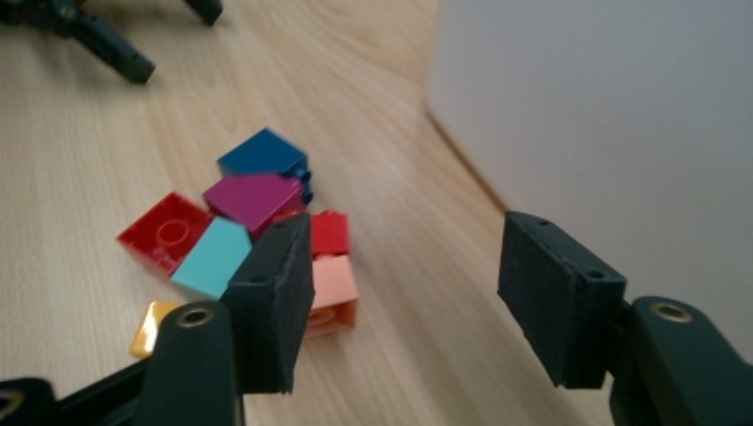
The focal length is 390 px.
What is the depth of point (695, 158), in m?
0.110
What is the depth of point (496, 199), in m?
0.217
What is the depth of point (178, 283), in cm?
14.2
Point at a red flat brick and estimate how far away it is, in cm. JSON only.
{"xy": [164, 231], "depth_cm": 16.7}
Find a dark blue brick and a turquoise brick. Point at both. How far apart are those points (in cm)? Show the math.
Dark blue brick: at (265, 157), depth ≈ 18.2 cm
Turquoise brick: at (214, 258), depth ≈ 14.9 cm
Gap across the image ≈ 4.5 cm
Depth gap = 18.2 - 14.9 = 3.3 cm
Total distance = √(gap across the image² + depth gap²) = √(4.5² + 3.3²) = 5.6 cm
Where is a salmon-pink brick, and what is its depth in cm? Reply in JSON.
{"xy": [332, 284], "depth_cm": 14.6}
